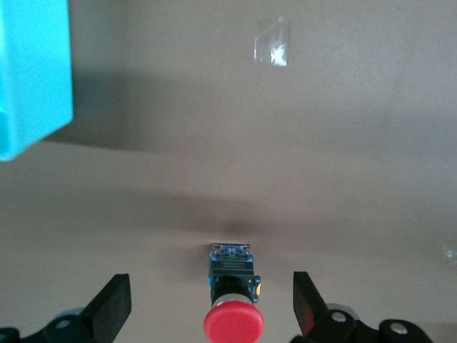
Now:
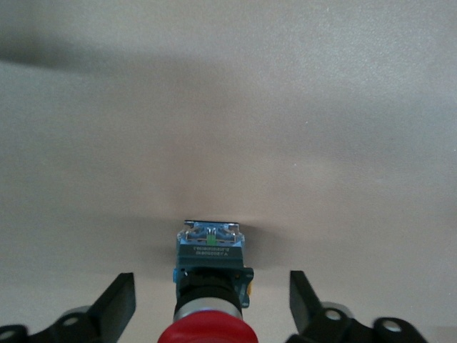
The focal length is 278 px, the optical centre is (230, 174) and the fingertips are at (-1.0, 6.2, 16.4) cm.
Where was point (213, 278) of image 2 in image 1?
[235, 282]
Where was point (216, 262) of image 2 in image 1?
[236, 272]
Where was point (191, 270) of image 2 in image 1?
[221, 277]
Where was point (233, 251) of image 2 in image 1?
[247, 265]
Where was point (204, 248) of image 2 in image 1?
[228, 263]
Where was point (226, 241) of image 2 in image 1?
[242, 258]
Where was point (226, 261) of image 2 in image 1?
[242, 271]
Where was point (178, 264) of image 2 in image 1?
[212, 273]
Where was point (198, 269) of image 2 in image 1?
[225, 276]
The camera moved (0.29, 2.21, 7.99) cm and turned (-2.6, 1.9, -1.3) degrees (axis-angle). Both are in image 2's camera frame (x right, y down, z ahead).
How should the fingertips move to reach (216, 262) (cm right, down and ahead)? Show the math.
In image 1: (236, 272)
Lens distortion: small
Corrected for the turn = (236, 272) rotated by (2.6, -1.9, 1.3) degrees = (225, 258)
Parallax in x = 225 - 216 = 9 px, too small to triangulate
Depth by eye: about 14.8 cm
Right of the camera = (x - centre x) * depth / focal length = (216 - 230) * 14.8 / 278 = -0.7 cm
Down from the camera = (y - centre y) * depth / focal length = (262 - 174) * 14.8 / 278 = 4.7 cm
From the fingertips = (right, down, depth) - fingertips = (-0.7, 4.7, 14.8) - (-1.0, 6.2, 16.4) = (0.3, -1.5, -1.6) cm
Between the fingers? maybe
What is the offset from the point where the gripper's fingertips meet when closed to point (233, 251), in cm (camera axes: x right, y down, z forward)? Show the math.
In image 1: (247, 265)
Lens distortion: small
Corrected for the turn = (247, 265) rotated by (2.6, -1.9, 1.3) degrees = (236, 251)
Parallax in x = 236 - 233 = 3 px, too small to triangulate
Depth by eye: about 15.6 cm
Right of the camera = (x - centre x) * depth / focal length = (233 - 230) * 15.6 / 278 = 0.2 cm
Down from the camera = (y - centre y) * depth / focal length = (251 - 174) * 15.6 / 278 = 4.3 cm
From the fingertips = (right, down, depth) - fingertips = (0.2, 4.3, 15.6) - (-1.0, 6.2, 16.4) = (1.2, -1.9, -0.8) cm
Between the fingers? no
